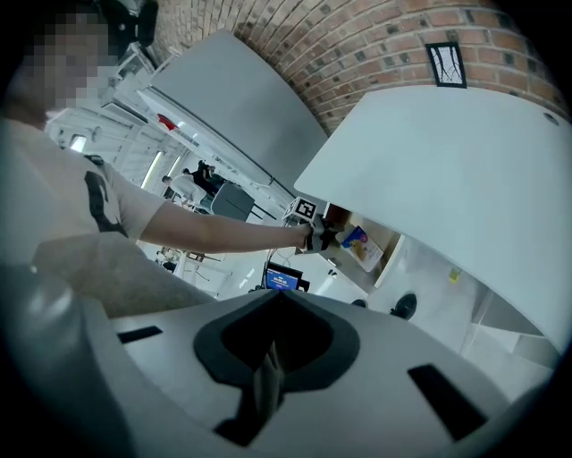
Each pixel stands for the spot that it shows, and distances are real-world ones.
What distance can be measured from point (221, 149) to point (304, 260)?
1.044m

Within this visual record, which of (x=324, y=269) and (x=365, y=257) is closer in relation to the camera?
(x=365, y=257)

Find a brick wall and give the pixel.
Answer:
(357, 37)

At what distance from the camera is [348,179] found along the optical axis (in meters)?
0.313

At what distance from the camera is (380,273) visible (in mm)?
395

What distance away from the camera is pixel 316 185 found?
0.384 meters

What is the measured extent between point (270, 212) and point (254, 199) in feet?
0.985

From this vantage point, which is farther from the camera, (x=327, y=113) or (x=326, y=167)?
(x=327, y=113)

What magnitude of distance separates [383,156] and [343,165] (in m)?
0.109

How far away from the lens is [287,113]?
64.5 centimetres

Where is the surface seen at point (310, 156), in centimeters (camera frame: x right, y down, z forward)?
(17.5, -44.9, 82.2)

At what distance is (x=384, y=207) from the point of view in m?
0.223

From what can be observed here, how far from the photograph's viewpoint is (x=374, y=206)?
0.788 feet

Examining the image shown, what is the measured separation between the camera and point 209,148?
76.9 centimetres

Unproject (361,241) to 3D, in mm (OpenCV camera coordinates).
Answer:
(271, 57, 433)

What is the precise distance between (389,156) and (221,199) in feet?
4.138

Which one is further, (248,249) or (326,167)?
(326,167)

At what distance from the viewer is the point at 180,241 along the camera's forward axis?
25.0 cm
